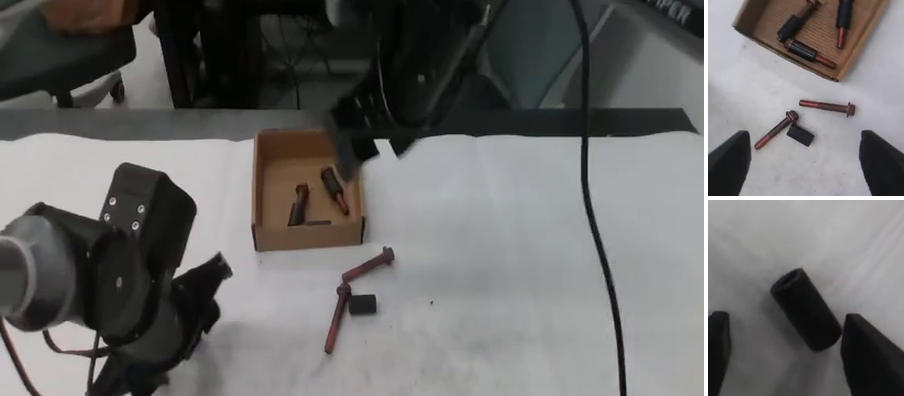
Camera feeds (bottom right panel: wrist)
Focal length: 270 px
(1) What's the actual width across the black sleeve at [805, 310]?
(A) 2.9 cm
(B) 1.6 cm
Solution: B
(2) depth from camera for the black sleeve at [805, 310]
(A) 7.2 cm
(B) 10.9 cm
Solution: B
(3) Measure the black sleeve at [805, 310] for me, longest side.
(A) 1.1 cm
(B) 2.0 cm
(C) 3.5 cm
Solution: C
